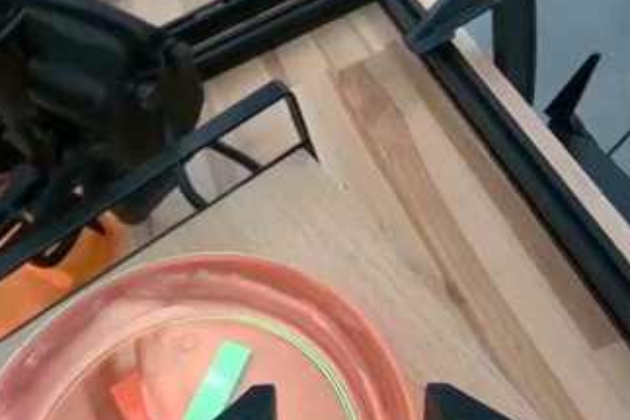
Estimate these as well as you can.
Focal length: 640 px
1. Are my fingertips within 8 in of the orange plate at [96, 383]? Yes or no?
yes
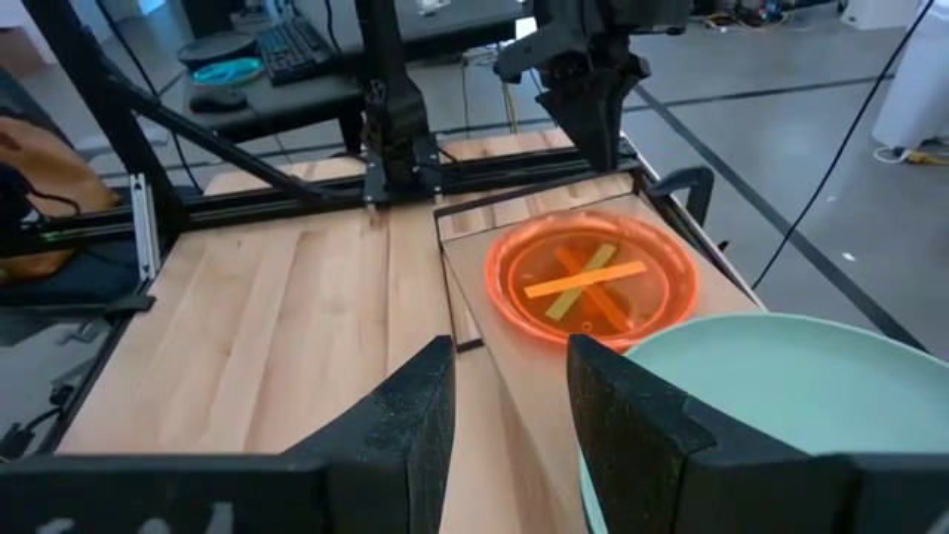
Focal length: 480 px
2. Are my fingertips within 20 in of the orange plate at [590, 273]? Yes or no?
yes
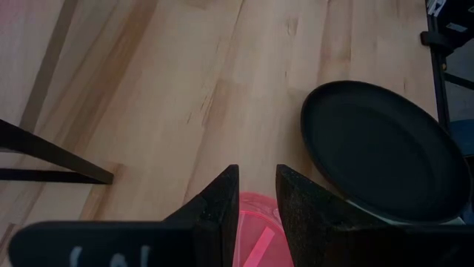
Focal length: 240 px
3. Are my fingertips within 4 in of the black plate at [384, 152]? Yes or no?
no
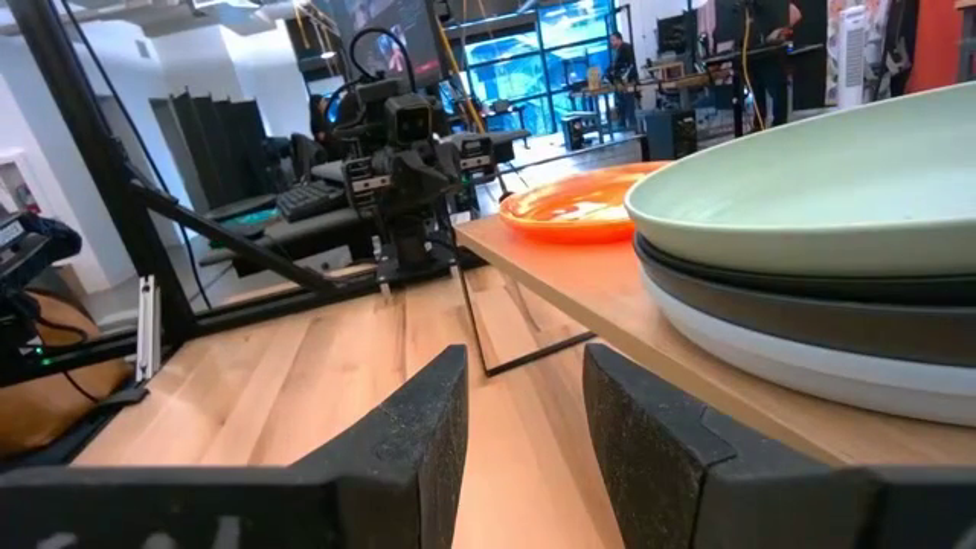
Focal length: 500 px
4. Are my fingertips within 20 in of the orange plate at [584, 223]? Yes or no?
yes
